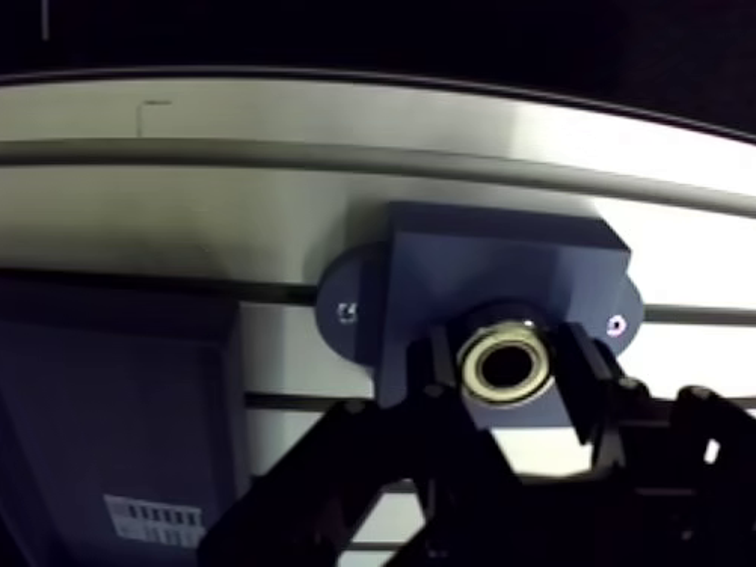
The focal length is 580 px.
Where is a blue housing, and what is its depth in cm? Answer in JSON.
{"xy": [500, 264], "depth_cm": 16.9}
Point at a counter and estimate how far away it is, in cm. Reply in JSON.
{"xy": [145, 189], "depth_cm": 17.4}
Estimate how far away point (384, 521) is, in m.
0.27
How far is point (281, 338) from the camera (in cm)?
20.8
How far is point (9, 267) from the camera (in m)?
0.18
